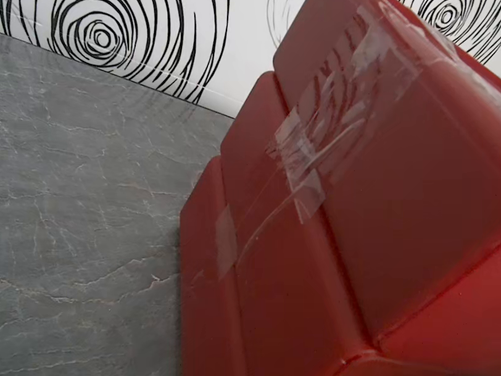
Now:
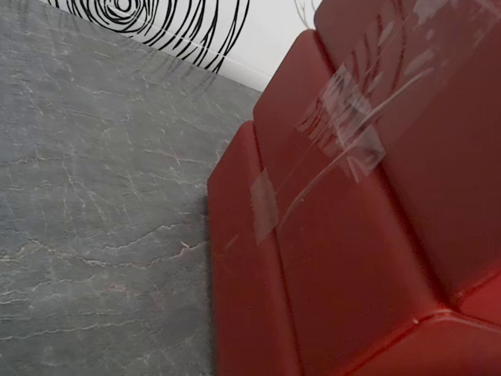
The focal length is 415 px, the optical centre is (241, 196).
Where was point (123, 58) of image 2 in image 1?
[101, 94]
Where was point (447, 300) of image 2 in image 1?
[370, 342]
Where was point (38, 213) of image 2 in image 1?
[7, 252]
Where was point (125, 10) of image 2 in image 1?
[105, 46]
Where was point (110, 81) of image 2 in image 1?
[87, 117]
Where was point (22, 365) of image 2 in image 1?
out of view
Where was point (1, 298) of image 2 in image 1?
out of view
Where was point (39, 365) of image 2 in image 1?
out of view
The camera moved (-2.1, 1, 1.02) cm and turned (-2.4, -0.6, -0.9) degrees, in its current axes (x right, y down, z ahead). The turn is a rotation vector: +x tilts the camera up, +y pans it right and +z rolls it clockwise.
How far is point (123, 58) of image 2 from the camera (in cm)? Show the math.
Same point in image 1: (101, 94)
Lens distortion: small, but non-square pixels can throw off triangulation
Depth by eye ≈ 42.4 cm
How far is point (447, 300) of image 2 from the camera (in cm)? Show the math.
Same point in image 1: (370, 342)
Lens distortion: small, but non-square pixels can throw off triangulation
Depth by eye ≈ 13.5 cm
